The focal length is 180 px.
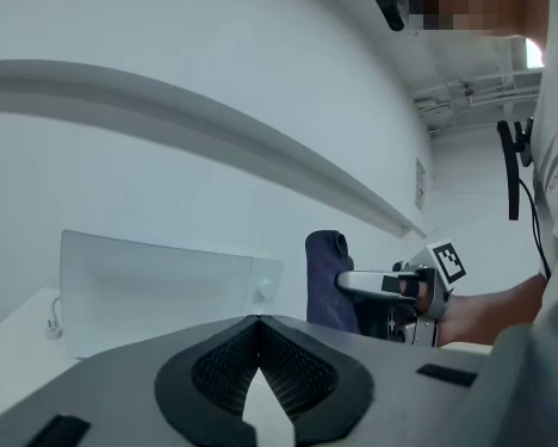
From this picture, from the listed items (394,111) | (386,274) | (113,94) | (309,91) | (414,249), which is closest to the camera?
(386,274)

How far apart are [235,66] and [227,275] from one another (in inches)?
29.89

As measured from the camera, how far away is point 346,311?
0.664 ft

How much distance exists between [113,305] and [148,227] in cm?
43.0

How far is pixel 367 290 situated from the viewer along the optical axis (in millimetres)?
201

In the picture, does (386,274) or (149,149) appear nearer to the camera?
(386,274)

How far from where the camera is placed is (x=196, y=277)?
30.7cm

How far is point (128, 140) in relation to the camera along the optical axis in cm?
50.1

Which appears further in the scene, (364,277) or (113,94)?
(113,94)

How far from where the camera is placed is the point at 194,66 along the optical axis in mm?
475

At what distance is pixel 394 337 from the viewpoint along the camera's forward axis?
201mm

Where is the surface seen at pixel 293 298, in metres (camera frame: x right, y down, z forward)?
(0.092, 0.435, 0.998)

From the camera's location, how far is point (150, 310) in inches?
10.04

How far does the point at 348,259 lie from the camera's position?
0.796ft

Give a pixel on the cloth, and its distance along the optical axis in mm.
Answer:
(327, 279), 217 mm

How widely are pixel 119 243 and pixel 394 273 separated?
396 mm

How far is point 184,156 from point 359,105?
1.126 m

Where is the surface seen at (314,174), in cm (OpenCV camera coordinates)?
(20.7, -28.5, 103.3)
